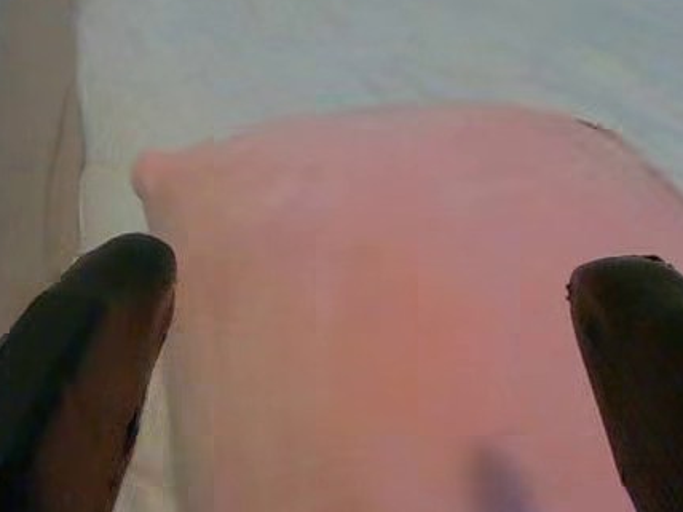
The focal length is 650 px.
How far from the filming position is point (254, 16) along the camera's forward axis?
25.13 inches

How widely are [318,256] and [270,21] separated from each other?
1.482 ft

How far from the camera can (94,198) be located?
46.6cm

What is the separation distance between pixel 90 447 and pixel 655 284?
0.246ft

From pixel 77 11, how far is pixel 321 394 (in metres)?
0.61

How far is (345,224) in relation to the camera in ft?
0.85

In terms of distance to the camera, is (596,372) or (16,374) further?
(596,372)

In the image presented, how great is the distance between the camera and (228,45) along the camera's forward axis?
601 mm

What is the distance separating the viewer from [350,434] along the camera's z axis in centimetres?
19.4

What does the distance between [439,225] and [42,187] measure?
1.009ft

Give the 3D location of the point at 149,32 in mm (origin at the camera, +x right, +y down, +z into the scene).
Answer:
(-192, -223, 627)

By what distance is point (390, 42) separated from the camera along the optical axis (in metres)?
0.59

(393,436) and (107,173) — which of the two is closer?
(393,436)

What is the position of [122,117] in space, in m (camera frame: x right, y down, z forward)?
(-0.185, -0.117, 0.534)

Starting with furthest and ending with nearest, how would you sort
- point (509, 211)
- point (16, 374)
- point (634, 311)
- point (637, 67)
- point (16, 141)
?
point (637, 67)
point (16, 141)
point (509, 211)
point (634, 311)
point (16, 374)

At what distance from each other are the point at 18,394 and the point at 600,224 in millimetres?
238

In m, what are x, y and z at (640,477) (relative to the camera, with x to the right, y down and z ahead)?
(0.037, 0.028, 0.085)

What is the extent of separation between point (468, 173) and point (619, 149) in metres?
0.08

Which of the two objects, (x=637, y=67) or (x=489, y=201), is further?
(x=637, y=67)

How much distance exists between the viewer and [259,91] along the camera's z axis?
54.5 cm

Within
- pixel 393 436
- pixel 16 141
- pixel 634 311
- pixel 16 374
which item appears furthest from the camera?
pixel 16 141

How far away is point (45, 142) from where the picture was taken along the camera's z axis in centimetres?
47.2

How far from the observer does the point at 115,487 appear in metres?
0.08
